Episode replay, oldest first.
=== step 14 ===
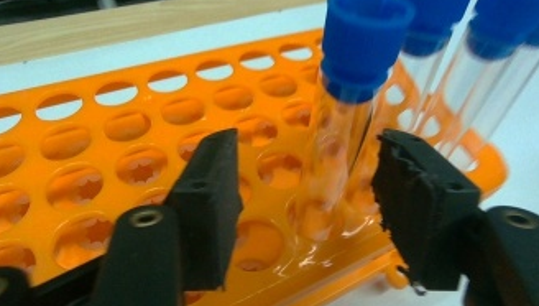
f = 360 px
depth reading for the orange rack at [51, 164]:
127 millimetres
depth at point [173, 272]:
56 millimetres
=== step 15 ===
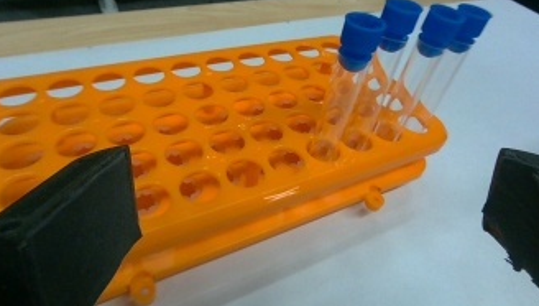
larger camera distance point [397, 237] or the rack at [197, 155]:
Point [397, 237]
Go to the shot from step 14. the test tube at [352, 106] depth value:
77 millimetres
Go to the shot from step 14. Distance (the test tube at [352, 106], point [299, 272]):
56 millimetres
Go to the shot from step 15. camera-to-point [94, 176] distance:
71 millimetres
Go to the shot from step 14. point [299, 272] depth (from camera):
108 millimetres
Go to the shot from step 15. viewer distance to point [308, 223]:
213 millimetres
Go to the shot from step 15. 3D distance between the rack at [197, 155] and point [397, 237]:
128 millimetres
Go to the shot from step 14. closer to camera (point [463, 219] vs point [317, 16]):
Point [463, 219]
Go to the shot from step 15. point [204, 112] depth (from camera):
199 millimetres
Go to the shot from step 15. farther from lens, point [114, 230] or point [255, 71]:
Point [255, 71]
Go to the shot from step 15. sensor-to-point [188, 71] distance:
240 millimetres
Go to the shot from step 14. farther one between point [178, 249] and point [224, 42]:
Point [224, 42]
